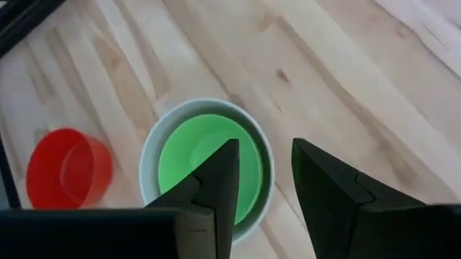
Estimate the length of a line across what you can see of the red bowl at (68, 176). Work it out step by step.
Real size ≈ 11.6 cm
Opposite edges: (27, 168), (112, 168)
Size in the image = 112 - 27 = 85 px
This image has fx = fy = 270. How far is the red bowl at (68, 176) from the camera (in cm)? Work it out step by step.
Distance from the camera = focal length × real size / size in the image = 270 × 11.6 / 85 = 36.8 cm
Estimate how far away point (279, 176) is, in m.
0.323
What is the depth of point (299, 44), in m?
0.346
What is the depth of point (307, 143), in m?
0.100
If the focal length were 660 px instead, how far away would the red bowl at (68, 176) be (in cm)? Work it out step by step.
Distance from the camera = focal length × real size / size in the image = 660 × 11.6 / 85 = 90.1 cm
